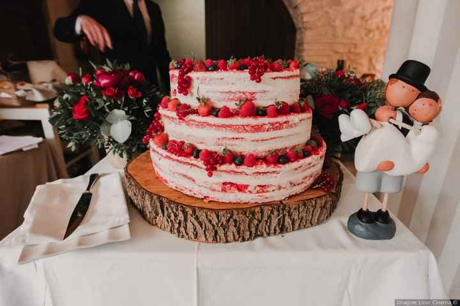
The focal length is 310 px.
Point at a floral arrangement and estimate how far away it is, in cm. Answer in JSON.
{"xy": [105, 108], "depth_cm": 85.0}
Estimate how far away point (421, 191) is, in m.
0.977
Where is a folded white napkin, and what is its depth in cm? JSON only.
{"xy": [63, 204], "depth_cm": 68.3}
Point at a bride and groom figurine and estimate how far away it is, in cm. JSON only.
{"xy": [391, 144], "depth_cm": 55.1}
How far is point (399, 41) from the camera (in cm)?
96.8
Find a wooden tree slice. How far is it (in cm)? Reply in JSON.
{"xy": [224, 214], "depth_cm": 61.1}
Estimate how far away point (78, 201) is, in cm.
70.0
